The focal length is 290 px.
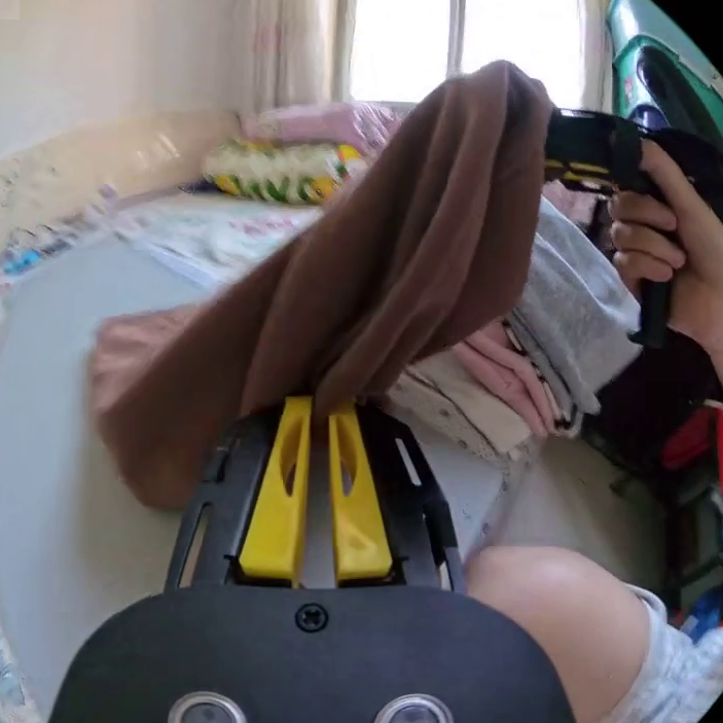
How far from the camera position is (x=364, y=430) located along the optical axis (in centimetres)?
9.9

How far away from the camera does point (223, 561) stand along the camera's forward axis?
0.170 feet

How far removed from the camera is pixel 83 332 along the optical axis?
0.300 metres

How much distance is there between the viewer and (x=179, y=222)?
0.777 meters

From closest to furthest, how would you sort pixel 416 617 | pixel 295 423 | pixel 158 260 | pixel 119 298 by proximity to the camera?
1. pixel 416 617
2. pixel 295 423
3. pixel 119 298
4. pixel 158 260

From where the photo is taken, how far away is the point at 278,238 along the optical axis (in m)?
0.632

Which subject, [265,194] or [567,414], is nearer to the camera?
[567,414]

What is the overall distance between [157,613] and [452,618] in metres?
0.059

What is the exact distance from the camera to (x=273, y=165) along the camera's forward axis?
39.77 inches

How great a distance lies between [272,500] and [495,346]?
0.697 feet

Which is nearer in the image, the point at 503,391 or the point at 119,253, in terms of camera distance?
the point at 503,391

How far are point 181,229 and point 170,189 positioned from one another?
3.829 feet

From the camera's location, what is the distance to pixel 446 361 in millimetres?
239

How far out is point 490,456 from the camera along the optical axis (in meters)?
0.206

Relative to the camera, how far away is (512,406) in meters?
0.217

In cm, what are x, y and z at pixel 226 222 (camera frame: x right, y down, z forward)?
(-38.5, -42.4, 74.7)

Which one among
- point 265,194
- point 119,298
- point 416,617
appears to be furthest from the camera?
point 265,194

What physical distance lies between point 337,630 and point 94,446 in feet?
0.862

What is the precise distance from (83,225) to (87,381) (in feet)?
4.283

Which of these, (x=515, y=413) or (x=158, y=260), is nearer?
(x=515, y=413)

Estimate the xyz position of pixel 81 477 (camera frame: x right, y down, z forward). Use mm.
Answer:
(-222, 88, 146)

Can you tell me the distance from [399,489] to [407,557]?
0.070 ft

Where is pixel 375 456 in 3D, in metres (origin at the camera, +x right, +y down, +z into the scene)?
(0.005, 0.030, 0.089)
